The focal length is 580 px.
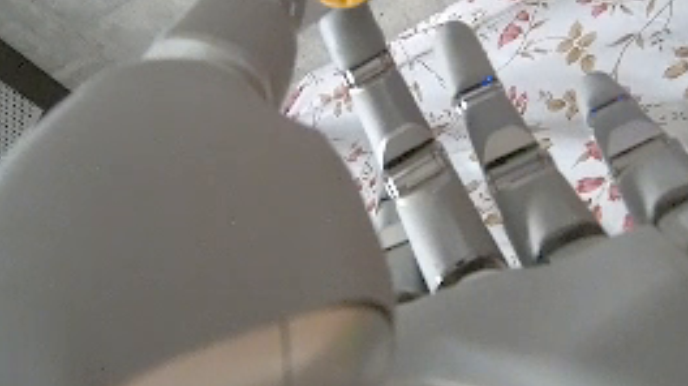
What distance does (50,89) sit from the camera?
1.398 m

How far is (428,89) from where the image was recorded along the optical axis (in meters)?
0.830

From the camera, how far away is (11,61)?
4.392 ft

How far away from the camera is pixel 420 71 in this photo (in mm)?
867

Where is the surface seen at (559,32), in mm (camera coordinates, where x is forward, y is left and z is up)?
(709, -278, 190)

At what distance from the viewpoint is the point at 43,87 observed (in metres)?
1.385

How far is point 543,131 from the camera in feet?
2.116

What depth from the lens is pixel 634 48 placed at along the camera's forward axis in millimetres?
633

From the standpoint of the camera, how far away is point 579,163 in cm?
58.5

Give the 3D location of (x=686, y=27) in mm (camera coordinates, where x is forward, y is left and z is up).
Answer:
(598, -380, 168)

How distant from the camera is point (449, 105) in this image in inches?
30.92
